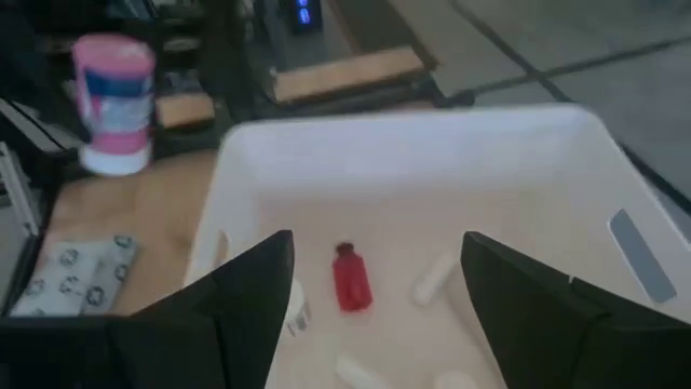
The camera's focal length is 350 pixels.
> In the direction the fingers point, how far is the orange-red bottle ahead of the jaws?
Around 275 mm to go.
